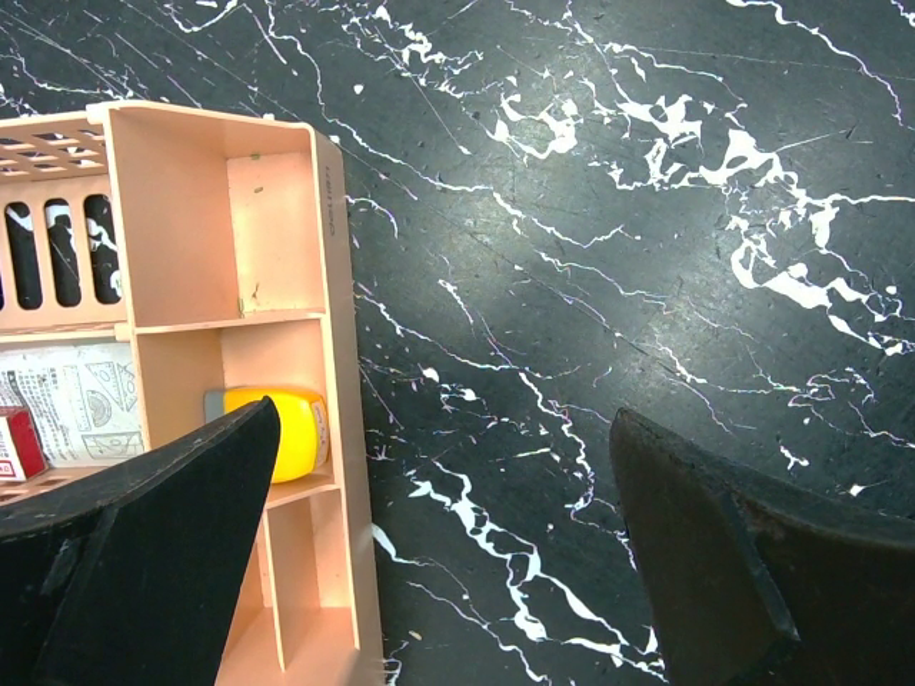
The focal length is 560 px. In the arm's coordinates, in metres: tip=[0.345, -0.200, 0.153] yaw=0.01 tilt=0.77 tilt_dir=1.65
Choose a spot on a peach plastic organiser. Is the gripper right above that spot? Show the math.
Peach plastic organiser: pixel (230, 203)
Where the gripper would land: (466, 355)
Offset right in the image: about -0.120 m
Offset up in the image: about 0.078 m
Image right, in the arm's axes = (cos(yaw), sin(yaw)) = (cos(0.01), sin(0.01)) = (1.000, 0.010)
Image up, in the arm's axes = (-sin(yaw), cos(yaw)) = (-0.010, 1.000)
Move = offset right * image right + offset up * image up = -0.120 * (1.000, 0.010) + 0.078 * (-0.010, 1.000) = (-0.121, 0.077) m
Target = tip + move = (0.345, -0.200) + (-0.121, 0.077) = (0.224, -0.123) m
Length of the move = sqrt((-0.121)^2 + 0.077^2) = 0.143 m
Lined up (within 0.02 m)? 0.143 >= 0.02, so no
